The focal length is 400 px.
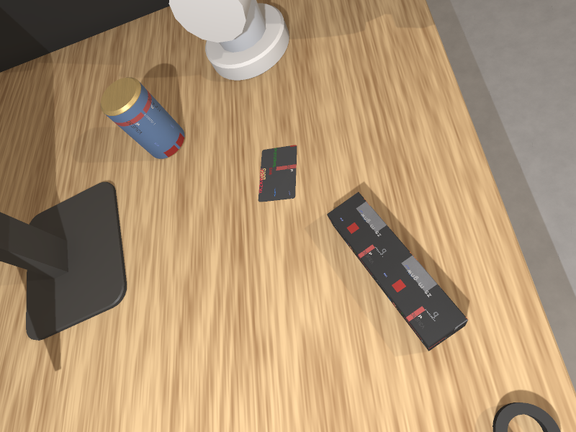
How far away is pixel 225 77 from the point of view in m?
0.668

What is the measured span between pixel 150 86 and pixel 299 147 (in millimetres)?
346

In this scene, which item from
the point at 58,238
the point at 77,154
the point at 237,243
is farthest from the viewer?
the point at 77,154

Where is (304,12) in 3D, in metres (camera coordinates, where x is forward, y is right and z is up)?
(0.680, 0.028, 0.349)

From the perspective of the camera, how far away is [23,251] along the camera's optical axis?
53.4cm

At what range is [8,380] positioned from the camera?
56.4cm

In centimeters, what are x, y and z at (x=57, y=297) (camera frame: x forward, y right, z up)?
(58.4, -34.0, -12.0)

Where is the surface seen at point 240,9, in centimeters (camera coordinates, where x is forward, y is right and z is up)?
(54.1, -6.5, 28.2)

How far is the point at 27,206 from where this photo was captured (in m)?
0.702

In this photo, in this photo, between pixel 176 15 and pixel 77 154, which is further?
pixel 77 154

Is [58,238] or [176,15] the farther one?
[58,238]

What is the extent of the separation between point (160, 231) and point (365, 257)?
12.36 inches

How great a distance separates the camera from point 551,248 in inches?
45.51

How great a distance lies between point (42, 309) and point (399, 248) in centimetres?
51.7

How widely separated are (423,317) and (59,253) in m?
0.520

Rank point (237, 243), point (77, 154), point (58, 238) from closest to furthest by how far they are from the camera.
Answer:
point (237, 243) < point (58, 238) < point (77, 154)

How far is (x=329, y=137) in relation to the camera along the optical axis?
0.559m

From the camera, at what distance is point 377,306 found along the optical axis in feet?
1.465

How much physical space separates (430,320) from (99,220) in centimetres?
50.1

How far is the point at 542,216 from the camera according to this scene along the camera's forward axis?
3.930ft

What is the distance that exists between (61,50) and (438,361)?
0.957 m

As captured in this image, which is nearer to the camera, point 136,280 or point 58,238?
point 136,280

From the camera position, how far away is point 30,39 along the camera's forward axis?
854 mm
